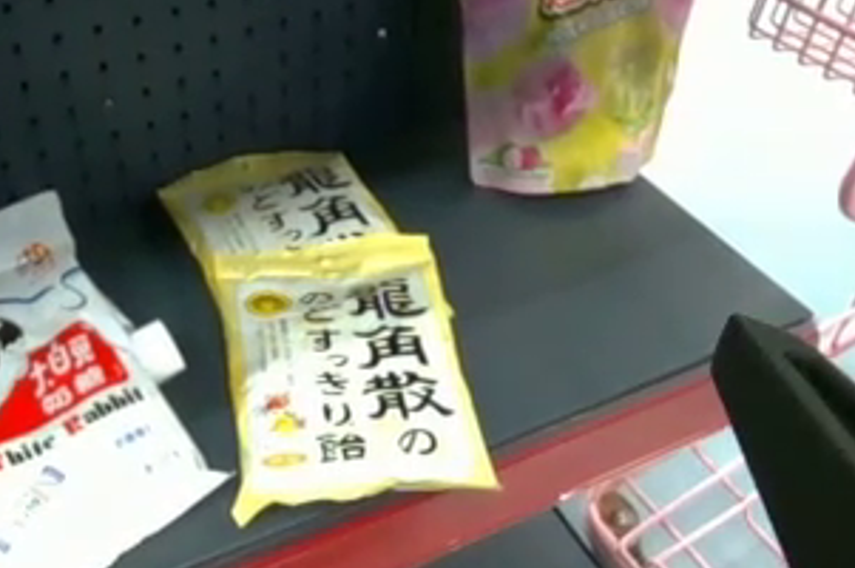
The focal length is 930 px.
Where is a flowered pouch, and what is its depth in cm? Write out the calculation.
Position in the image: (578, 15)
Opposite edges: (462, 31), (686, 20)
Size in the image = sqrt((686 - 462)^2 + (31 - 20)^2) = 224 px
Actual size ≈ 15.2 cm
Distance = focal length * actual size / size in the image = 930 * 15.2 / 224 = 63.1 cm
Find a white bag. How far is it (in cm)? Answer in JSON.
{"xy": [24, 413], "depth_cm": 46.5}
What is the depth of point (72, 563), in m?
0.440
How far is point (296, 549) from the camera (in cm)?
46.3
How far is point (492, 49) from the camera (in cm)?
59.8
